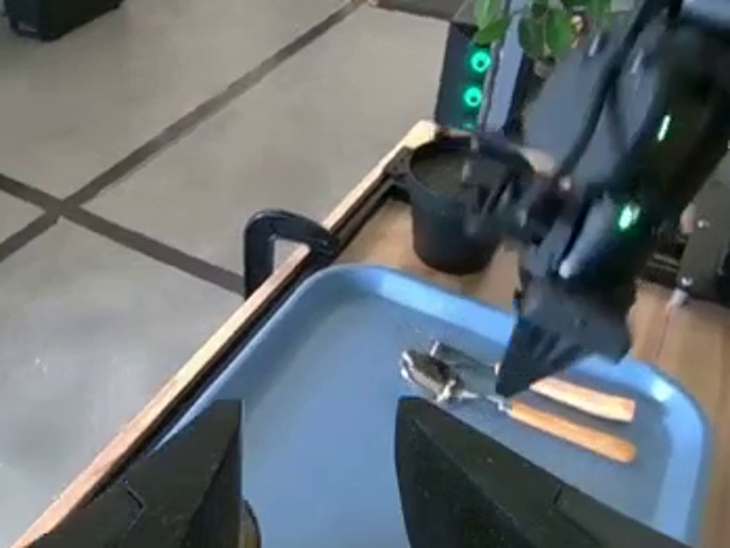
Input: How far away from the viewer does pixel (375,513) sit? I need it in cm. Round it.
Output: About 49cm
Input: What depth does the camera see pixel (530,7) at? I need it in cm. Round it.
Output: About 52cm
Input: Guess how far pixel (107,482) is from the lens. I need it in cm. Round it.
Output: About 47cm
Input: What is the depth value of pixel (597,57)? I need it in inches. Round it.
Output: About 14in
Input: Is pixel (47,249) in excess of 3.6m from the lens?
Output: No
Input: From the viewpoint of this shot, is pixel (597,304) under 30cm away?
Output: No
